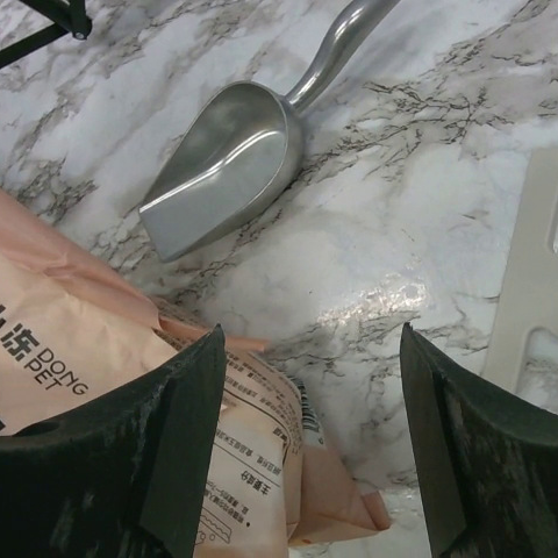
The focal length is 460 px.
how far left-right is the metal scoop at column 238, row 156 relative to the hand
Use a full sentence.
Answer: The left-right offset of the metal scoop at column 238, row 156 with respect to the end effector is 6.0 centimetres left.
In gripper-forward terms, how far away is the metal scoop at column 238, row 156 from the tips? Use a full sentence.
Answer: Along where the gripper points, the separation between its tips and the metal scoop at column 238, row 156 is 20.7 centimetres.
